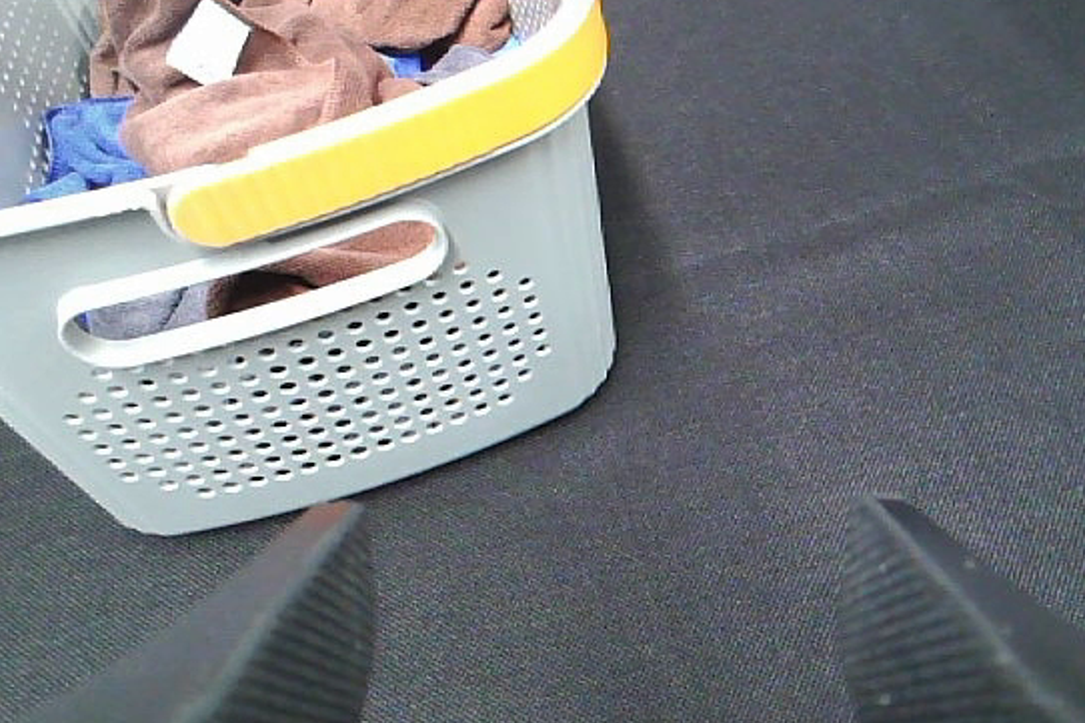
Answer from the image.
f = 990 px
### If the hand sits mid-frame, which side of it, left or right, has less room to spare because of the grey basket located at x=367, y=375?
left

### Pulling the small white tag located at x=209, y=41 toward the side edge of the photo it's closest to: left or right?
left

